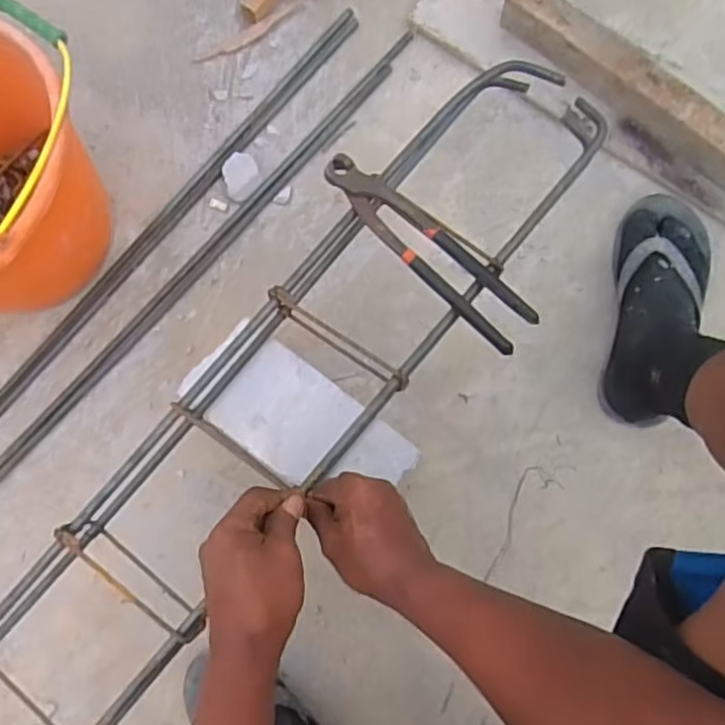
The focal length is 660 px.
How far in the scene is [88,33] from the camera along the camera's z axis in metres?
0.882

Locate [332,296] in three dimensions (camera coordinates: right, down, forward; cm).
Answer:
(-3.7, -8.1, 80.7)

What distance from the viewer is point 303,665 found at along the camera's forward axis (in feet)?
2.516

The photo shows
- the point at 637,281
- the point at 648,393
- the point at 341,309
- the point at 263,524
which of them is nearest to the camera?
the point at 263,524

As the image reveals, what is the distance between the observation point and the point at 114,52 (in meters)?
0.877

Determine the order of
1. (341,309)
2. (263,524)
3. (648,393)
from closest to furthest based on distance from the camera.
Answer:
(263,524)
(648,393)
(341,309)

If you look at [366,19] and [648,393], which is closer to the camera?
[648,393]

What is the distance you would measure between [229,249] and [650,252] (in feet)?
1.638

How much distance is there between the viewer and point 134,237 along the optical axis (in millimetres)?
839

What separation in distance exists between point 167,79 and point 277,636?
73.7 centimetres

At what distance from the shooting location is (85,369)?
821mm

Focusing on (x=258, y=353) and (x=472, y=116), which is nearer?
(x=258, y=353)

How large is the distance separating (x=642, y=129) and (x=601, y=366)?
0.969ft

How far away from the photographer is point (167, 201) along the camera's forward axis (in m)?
0.842

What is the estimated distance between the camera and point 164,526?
0.786 m

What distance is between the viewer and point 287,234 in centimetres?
82.8

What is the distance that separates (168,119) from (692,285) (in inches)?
26.54

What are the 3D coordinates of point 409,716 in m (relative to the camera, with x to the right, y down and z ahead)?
(0.052, 0.390, 0.725)

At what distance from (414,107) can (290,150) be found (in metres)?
0.168

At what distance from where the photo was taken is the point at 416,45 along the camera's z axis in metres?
0.847

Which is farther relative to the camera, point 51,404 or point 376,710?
point 51,404

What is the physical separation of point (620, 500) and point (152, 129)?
0.739m

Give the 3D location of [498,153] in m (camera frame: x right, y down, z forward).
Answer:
(0.168, -0.259, 0.814)
